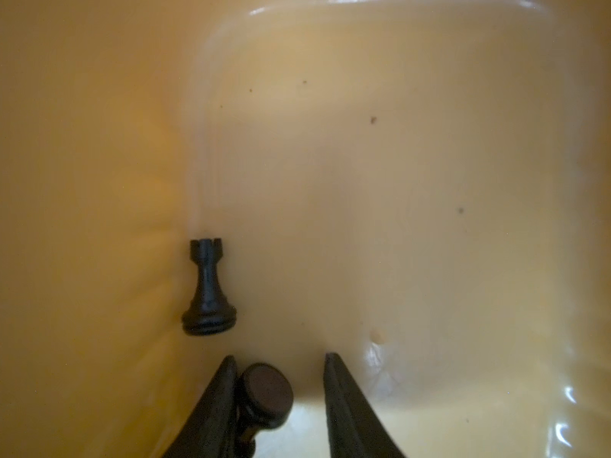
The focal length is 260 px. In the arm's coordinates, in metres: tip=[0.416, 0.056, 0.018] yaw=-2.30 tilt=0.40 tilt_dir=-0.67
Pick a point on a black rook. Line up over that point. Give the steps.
Black rook: at (209, 288)
Spot straight below the gripper: (277, 370)
Gap right in the image ≈ -0.022 m
Gap up in the image ≈ 0.031 m
Image right, in the arm's axes = (cos(yaw), sin(yaw)) = (cos(-2.30), sin(-2.30)) = (-0.666, -0.746)
Image up, in the arm's axes = (-sin(yaw), cos(yaw)) = (0.746, -0.666)
Move = gap right × image right + gap up × image up = -0.022 × (-0.666, -0.746) + 0.031 × (0.746, -0.666) = (0.038, -0.004) m
Target = tip + move = (0.416, 0.056) + (0.038, -0.004) = (0.454, 0.052) m
Length of the move = √(0.038² + (-0.004)²) = 0.038 m
Lined up already (within 0.02 m)? 0.038 ≥ 0.02, so no
